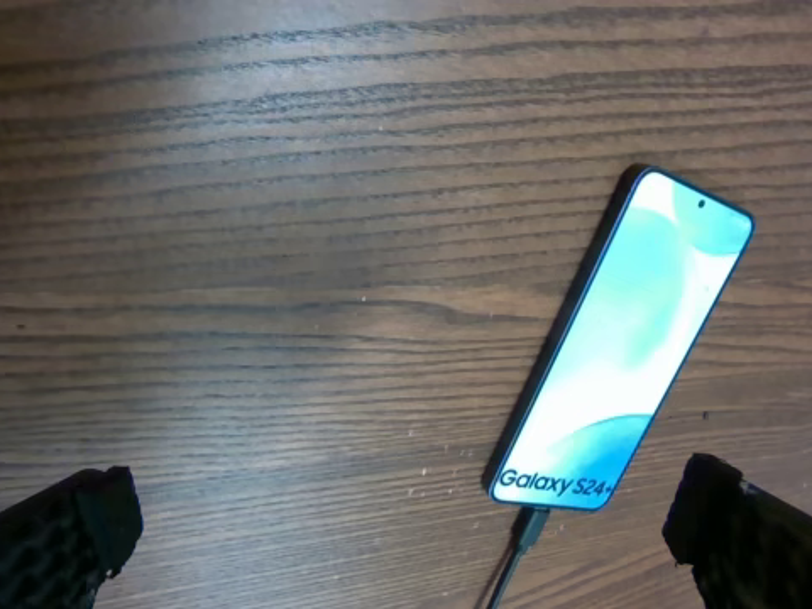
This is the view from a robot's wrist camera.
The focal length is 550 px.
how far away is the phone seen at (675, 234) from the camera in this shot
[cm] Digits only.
22.7
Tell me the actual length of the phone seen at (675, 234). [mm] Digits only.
157
